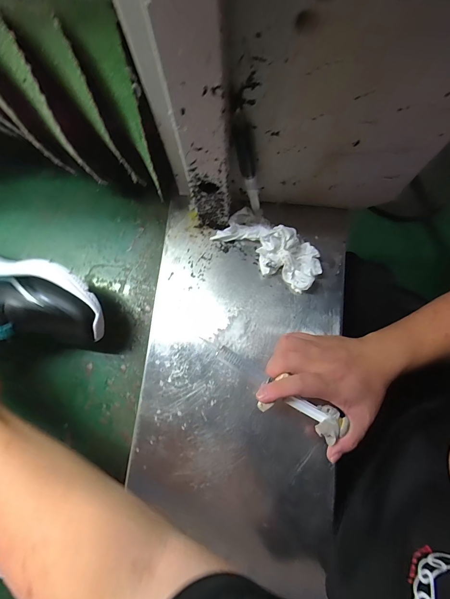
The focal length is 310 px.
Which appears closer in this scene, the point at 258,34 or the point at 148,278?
the point at 258,34

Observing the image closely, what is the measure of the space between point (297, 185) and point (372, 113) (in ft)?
0.383

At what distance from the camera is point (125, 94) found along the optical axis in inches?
10.22

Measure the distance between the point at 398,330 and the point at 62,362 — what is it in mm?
419

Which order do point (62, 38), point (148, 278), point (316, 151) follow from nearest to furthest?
point (62, 38)
point (316, 151)
point (148, 278)

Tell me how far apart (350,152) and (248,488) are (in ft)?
1.212

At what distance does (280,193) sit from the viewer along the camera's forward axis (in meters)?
0.379

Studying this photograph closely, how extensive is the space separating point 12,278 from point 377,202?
427 millimetres

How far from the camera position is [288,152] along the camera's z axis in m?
0.306

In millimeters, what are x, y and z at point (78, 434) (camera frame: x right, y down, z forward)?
(-183, 169, 384)

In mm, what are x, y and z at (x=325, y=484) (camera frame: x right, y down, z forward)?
(111, 204, 339)

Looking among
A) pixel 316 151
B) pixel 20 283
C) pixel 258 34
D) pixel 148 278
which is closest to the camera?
pixel 258 34

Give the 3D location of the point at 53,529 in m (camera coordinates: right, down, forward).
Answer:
(-0.115, 0.154, 0.206)

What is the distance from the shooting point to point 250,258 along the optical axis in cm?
39.5

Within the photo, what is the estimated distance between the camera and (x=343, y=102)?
241 mm

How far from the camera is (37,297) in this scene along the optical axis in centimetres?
32.8

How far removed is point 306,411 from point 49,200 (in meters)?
0.448

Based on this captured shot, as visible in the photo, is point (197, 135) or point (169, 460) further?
point (169, 460)

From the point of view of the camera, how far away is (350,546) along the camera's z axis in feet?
1.019

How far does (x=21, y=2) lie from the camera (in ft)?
0.677

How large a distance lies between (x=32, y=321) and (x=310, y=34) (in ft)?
1.156

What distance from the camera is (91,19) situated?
0.209 meters
